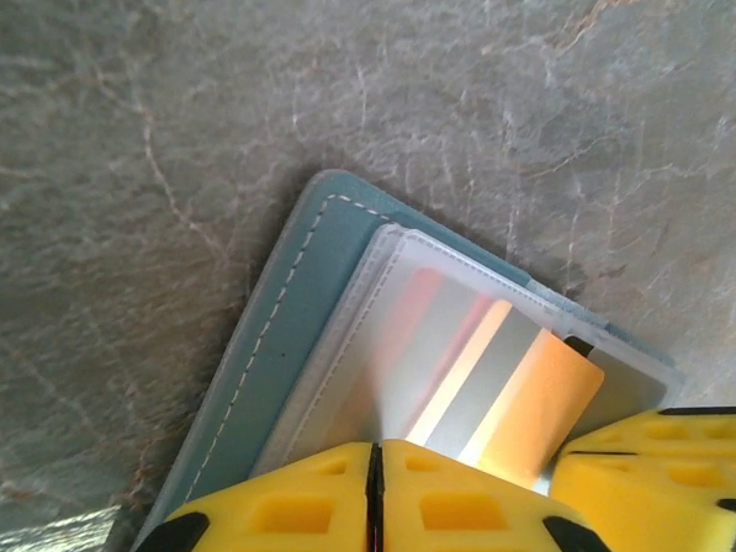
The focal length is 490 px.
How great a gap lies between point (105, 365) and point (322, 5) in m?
0.057

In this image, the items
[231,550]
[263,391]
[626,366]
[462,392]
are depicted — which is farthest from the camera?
[626,366]

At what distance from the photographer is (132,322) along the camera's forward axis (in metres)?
0.067

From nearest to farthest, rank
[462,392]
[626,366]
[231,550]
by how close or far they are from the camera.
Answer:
[231,550] → [462,392] → [626,366]

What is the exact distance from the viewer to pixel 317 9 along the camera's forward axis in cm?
6.4

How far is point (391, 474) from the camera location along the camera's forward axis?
0.074m

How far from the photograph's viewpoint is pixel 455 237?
91 millimetres

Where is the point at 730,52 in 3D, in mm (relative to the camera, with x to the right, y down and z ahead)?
(89, -55, 118)

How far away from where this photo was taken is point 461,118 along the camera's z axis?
0.273 ft

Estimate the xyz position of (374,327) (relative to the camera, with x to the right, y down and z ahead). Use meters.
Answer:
(0.001, 0.009, 0.083)

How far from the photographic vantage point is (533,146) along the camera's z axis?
3.74 inches

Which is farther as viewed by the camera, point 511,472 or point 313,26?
point 511,472

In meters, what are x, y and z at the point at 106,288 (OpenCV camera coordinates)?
(-0.034, 0.002, 0.063)

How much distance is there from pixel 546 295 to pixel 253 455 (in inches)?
2.84

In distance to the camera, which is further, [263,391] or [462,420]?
[462,420]

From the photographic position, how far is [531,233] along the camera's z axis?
0.346 ft

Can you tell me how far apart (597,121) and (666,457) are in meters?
0.079

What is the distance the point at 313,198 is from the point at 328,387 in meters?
0.032

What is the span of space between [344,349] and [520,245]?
48mm

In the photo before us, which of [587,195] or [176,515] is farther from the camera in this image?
[587,195]

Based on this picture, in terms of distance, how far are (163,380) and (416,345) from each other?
0.043 m

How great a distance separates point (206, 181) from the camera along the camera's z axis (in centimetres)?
6.5

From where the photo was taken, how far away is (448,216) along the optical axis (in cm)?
9.0
